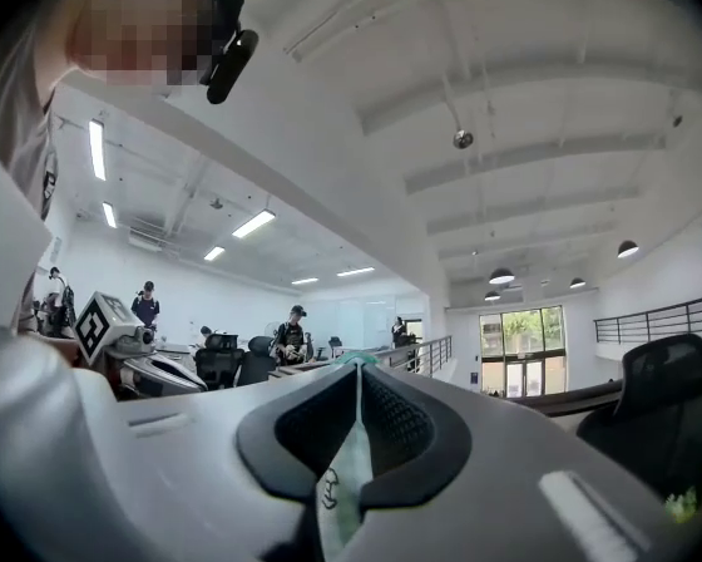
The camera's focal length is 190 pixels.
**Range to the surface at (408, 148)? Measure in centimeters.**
~234.6 cm

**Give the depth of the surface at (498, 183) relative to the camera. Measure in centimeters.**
~262.0 cm

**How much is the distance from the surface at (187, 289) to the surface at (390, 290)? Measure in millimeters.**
~6393 mm

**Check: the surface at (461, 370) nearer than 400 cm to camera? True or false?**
False

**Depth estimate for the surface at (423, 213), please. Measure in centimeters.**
~383.0 cm

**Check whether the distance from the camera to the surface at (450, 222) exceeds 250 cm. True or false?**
True

